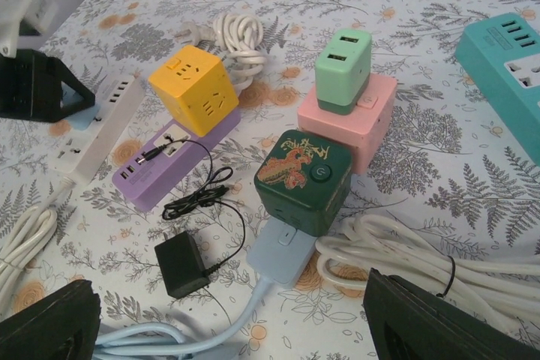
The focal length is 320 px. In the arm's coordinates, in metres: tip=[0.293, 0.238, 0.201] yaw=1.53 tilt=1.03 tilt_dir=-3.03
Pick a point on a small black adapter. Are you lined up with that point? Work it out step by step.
Small black adapter: pixel (182, 268)
Where the gripper would land, going straight down: (299, 353)
Gap right in the image ~ -0.093 m
Gap up in the image ~ 0.066 m
Image right, in the arm's axes = (cos(yaw), sin(yaw)) = (cos(1.53), sin(1.53)) = (0.041, 0.999)
Image up, in the arm's axes = (-sin(yaw), cos(yaw)) = (-0.999, 0.041)
Move = gap right * image right + gap up * image up = -0.093 * (0.041, 0.999) + 0.066 * (-0.999, 0.041) = (-0.070, -0.090) m
Goal = tip + move = (0.293, 0.238) + (-0.070, -0.090) = (0.223, 0.148) m
Length of the move = sqrt((-0.070)**2 + (-0.090)**2) = 0.114 m
Lined up (within 0.02 m)? 0.114 >= 0.02, so no
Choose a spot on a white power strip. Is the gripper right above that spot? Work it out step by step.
White power strip: pixel (79, 157)
Where the gripper would land, going straight down: (299, 353)
Gap right in the image ~ -0.238 m
Gap up in the image ~ 0.208 m
Image right, in the arm's axes = (cos(yaw), sin(yaw)) = (cos(1.53), sin(1.53)) = (0.041, 0.999)
Image up, in the arm's axes = (-sin(yaw), cos(yaw)) = (-0.999, 0.041)
Move = gap right * image right + gap up * image up = -0.238 * (0.041, 0.999) + 0.208 * (-0.999, 0.041) = (-0.218, -0.229) m
Goal = tip + move = (0.293, 0.238) + (-0.218, -0.229) = (0.075, 0.009) m
Length of the move = sqrt((-0.218)**2 + (-0.229)**2) = 0.316 m
Lined up (within 0.02 m)? 0.316 >= 0.02, so no
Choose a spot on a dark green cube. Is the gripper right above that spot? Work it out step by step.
Dark green cube: pixel (304, 172)
Where the gripper would land, going straight down: (299, 353)
Gap right in the image ~ 0.022 m
Gap up in the image ~ 0.106 m
Image right, in the arm's axes = (cos(yaw), sin(yaw)) = (cos(1.53), sin(1.53)) = (0.041, 0.999)
Image up, in the arm's axes = (-sin(yaw), cos(yaw)) = (-0.999, 0.041)
Move = gap right * image right + gap up * image up = 0.022 * (0.041, 0.999) + 0.106 * (-0.999, 0.041) = (-0.105, 0.026) m
Goal = tip + move = (0.293, 0.238) + (-0.105, 0.026) = (0.188, 0.264) m
Length of the move = sqrt((-0.105)**2 + 0.026**2) = 0.108 m
Lined up (within 0.02 m)? 0.108 >= 0.02, so no
